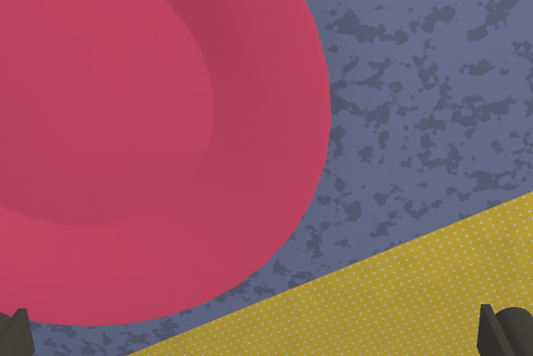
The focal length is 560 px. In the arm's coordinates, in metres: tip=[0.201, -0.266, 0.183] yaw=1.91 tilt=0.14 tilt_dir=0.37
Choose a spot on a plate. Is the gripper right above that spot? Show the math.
Plate: at (128, 90)
Spot straight below the gripper: (277, 52)
Offset right in the image ≈ -0.069 m
Offset up in the image ≈ -0.021 m
Image right, in the arm's axes = (cos(yaw), sin(yaw)) = (cos(1.91), sin(1.91)) = (-0.333, 0.943)
Image up, in the arm's axes = (-sin(yaw), cos(yaw)) = (-0.943, -0.333)
Move = offset right × image right + offset up × image up = -0.069 × (-0.333, 0.943) + (-0.021) × (-0.943, -0.333) = (0.043, -0.058) m
Target = tip + move = (0.201, -0.266) + (0.043, -0.058) = (0.244, -0.324) m
Length of the move = √(0.043² + (-0.058)²) = 0.072 m
Lined up (within 0.02 m)? 0.072 ≥ 0.02, so no
